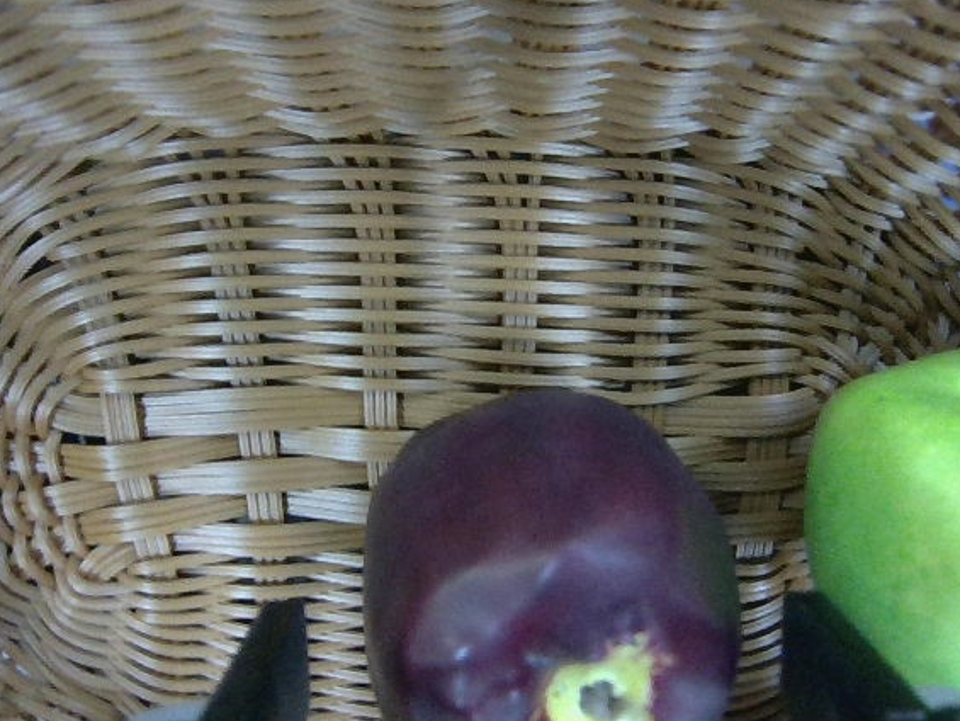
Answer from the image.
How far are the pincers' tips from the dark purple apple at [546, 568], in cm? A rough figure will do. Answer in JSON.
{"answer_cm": 4}
